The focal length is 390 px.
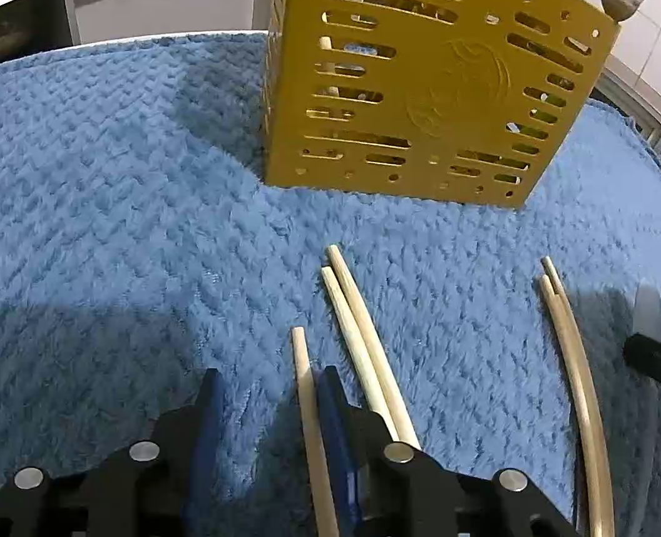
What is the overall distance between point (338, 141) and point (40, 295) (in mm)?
139

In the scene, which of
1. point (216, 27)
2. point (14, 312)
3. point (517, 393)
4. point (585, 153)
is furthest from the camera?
point (216, 27)

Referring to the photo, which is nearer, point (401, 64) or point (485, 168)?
point (401, 64)

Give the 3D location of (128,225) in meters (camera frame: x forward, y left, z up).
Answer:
(0.149, 0.086, 0.020)

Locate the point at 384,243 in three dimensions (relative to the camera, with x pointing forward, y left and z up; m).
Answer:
(0.171, -0.024, 0.011)

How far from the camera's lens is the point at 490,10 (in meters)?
0.11

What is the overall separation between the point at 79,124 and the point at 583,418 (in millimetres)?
305

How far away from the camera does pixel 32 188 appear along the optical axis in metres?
0.15

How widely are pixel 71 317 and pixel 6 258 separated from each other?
0.166 feet

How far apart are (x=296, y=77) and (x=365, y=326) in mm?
96

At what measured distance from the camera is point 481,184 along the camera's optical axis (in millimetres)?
192

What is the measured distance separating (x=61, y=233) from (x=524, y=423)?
0.21m

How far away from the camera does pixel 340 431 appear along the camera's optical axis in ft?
0.28

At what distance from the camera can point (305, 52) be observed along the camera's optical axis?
125 millimetres

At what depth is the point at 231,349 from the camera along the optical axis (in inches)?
5.06

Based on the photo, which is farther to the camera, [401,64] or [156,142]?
[156,142]

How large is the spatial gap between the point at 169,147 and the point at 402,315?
141 mm

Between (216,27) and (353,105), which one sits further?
(216,27)

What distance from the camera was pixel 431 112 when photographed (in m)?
0.15

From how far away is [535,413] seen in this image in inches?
5.47

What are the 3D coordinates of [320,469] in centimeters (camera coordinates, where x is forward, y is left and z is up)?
(10.9, 0.1, -6.2)

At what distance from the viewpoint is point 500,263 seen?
0.598 feet

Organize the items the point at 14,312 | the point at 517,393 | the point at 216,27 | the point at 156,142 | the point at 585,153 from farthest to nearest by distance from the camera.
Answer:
the point at 216,27 → the point at 585,153 → the point at 156,142 → the point at 517,393 → the point at 14,312
